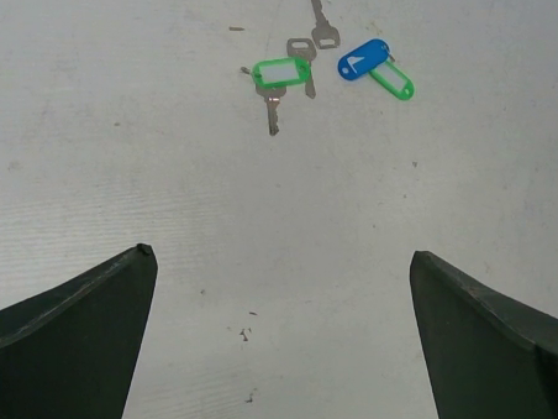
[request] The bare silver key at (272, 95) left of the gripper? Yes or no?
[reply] Yes.
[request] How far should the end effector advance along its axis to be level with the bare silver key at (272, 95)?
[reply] About 23 cm, forward only.
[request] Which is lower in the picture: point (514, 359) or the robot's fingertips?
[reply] In the picture, point (514, 359) appears lower than the robot's fingertips.
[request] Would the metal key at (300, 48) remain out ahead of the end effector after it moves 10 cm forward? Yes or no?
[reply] Yes.
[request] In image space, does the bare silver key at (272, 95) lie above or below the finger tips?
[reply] The bare silver key at (272, 95) appears above the finger tips in the photo.
